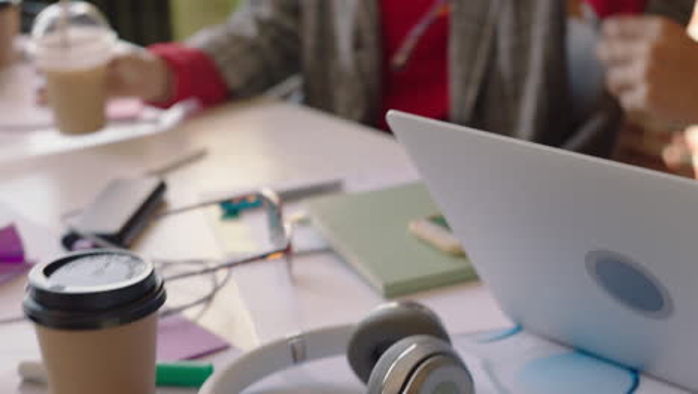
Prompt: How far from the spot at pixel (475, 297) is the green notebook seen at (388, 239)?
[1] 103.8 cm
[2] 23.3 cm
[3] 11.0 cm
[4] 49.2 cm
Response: 3

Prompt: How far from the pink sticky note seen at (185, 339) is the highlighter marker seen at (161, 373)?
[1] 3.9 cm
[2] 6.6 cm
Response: 2

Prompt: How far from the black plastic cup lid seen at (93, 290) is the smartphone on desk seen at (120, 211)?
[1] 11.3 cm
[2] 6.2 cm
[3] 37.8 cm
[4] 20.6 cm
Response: 3

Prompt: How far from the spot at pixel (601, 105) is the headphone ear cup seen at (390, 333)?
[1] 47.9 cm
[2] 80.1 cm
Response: 2

